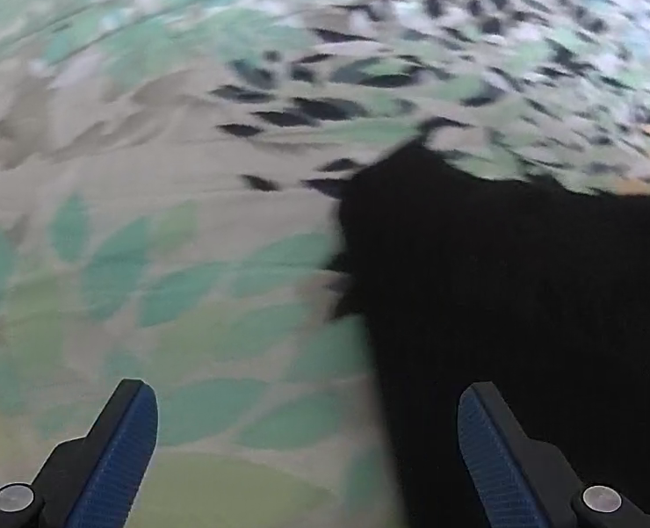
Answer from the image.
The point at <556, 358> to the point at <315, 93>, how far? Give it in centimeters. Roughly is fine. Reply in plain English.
Best guess: 25 centimetres.
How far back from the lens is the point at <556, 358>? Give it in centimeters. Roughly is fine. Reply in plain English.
The camera is 21 centimetres from the point at <556, 358>.
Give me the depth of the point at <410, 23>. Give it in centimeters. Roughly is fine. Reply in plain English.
Roughly 46 centimetres from the viewpoint.
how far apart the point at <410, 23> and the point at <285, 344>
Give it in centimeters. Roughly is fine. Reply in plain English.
Roughly 35 centimetres in a straight line.
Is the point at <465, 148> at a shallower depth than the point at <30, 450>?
No.
